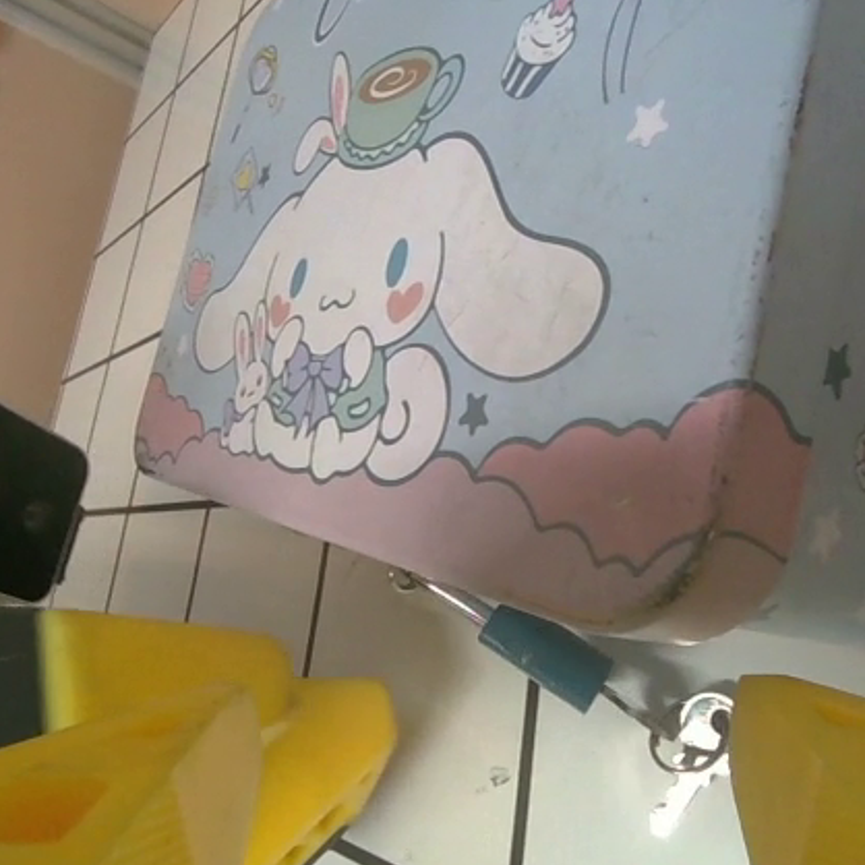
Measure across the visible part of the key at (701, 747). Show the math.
Real span ≈ 2.4 cm
Edge pixels: (682, 818), (717, 694)
Apparent span = √((717 − 682)² + (818 − 694)²) = 129 px
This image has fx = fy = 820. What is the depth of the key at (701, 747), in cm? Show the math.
Distance = focal length × real span ÷ apparent span = 820 × 2.4 ÷ 129 = 15.3 cm
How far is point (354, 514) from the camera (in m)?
0.12
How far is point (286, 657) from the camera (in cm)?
14.1
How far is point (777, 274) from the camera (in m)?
0.08
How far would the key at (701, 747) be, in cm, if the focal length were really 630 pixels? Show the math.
Distance = focal length × real span ÷ apparent span = 630 × 2.4 ÷ 129 = 11.7 cm
